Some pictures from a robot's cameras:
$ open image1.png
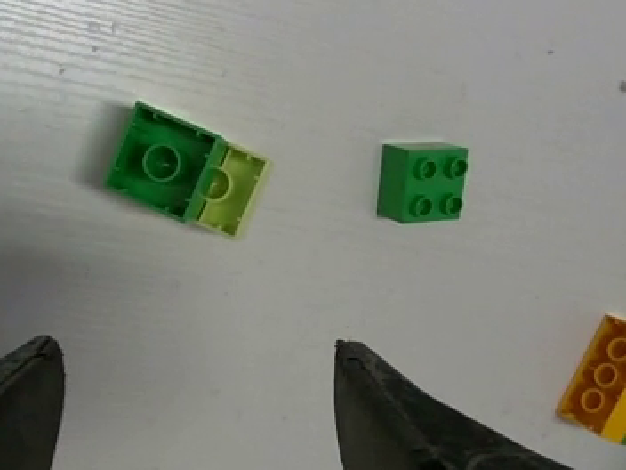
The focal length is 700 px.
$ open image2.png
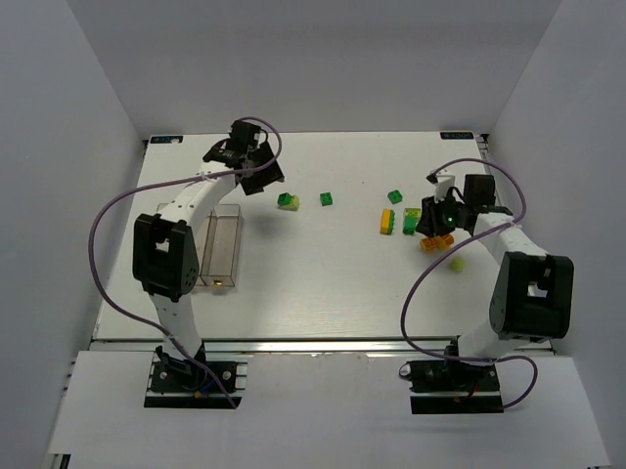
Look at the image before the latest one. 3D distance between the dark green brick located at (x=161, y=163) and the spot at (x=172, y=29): 53 millimeters
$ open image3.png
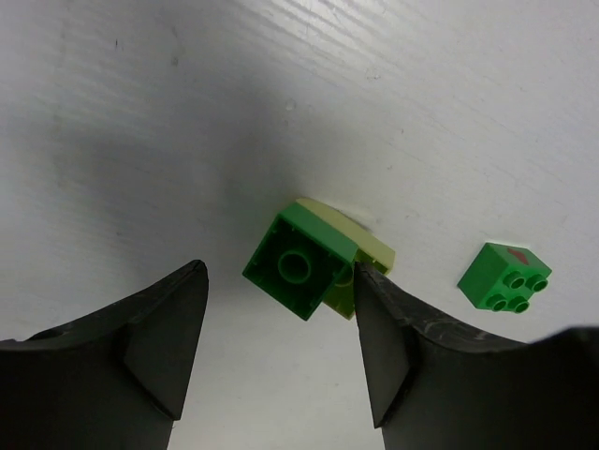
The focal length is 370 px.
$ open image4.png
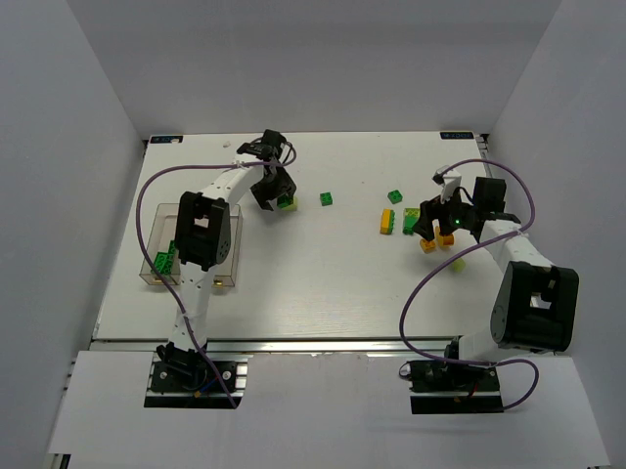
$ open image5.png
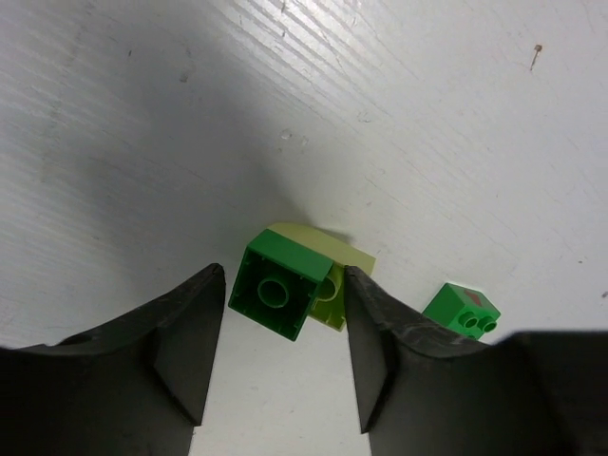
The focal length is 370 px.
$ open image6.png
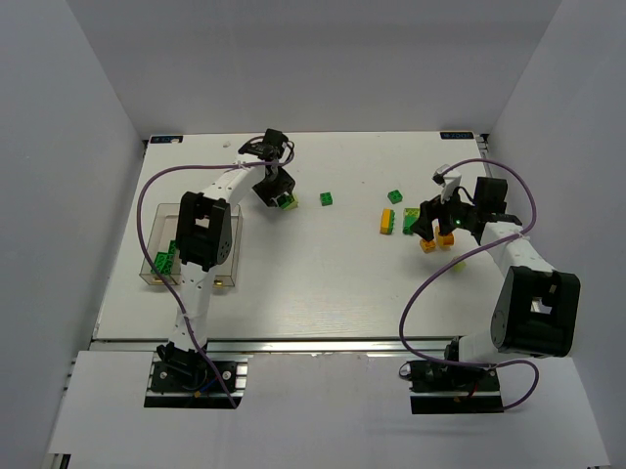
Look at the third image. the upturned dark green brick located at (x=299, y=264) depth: 139 millimeters
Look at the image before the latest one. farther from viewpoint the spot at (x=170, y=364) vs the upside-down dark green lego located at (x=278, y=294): The upside-down dark green lego located at (x=278, y=294)
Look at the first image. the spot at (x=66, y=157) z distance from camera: 248 millimeters
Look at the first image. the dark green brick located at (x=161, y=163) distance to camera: 241 millimeters
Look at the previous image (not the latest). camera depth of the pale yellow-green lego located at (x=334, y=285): 152 millimeters
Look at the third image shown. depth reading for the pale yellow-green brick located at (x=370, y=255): 144 millimeters
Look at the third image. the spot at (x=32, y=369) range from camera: 50 millimeters
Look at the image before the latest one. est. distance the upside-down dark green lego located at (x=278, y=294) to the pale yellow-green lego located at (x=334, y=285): 24 millimeters
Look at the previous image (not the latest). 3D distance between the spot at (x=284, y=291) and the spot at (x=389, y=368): 74 millimeters
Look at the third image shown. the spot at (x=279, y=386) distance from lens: 236 millimeters
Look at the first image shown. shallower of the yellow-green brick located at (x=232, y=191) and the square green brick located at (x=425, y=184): The yellow-green brick
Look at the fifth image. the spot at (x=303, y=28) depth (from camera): 128 millimeters
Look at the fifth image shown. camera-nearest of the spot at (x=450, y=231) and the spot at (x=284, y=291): The spot at (x=284, y=291)
